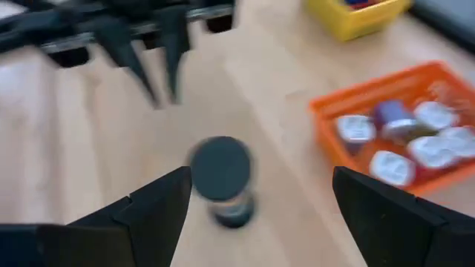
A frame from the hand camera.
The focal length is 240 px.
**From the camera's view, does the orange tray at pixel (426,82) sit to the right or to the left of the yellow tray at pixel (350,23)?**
right

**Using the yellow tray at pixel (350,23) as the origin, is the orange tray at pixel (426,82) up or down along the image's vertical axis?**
down

